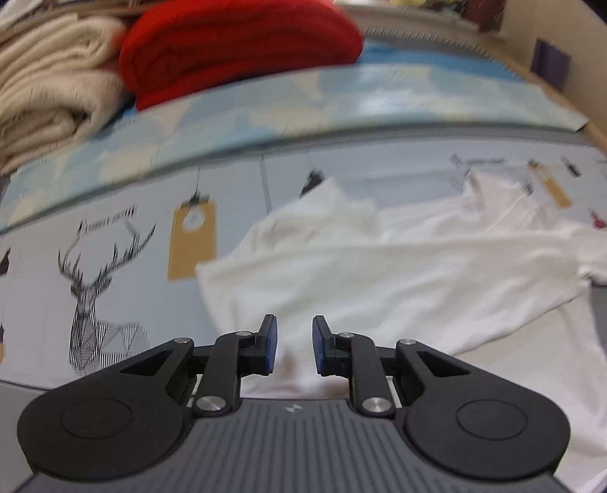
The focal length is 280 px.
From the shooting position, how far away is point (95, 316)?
0.272 meters

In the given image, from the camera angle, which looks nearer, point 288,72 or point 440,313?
point 440,313

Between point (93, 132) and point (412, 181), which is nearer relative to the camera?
point (412, 181)

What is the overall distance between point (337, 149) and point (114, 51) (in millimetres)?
599

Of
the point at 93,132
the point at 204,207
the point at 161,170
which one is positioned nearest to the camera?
the point at 204,207

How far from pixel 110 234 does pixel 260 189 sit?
8.94 inches

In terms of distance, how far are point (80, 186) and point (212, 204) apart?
1.013ft

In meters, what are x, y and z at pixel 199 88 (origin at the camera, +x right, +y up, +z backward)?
(-0.226, 0.388, -0.550)

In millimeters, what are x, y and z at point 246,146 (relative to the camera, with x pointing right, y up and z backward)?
(-80, 172, -421)

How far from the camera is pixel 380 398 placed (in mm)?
62

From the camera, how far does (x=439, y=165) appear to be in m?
0.385

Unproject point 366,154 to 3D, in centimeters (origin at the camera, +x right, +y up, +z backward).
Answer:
(10.6, 15.2, -40.3)

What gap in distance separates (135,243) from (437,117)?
0.558 meters

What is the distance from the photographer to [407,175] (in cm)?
37.6

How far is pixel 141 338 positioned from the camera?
0.258m

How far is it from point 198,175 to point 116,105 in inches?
15.72

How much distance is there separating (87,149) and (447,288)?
734 millimetres

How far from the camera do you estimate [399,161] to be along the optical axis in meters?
0.392

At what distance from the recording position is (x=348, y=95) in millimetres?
503

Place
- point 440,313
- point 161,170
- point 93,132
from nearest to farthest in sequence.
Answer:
point 440,313 < point 161,170 < point 93,132

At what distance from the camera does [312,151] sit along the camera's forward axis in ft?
1.351

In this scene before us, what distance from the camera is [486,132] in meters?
0.445

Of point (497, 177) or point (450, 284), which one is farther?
point (497, 177)
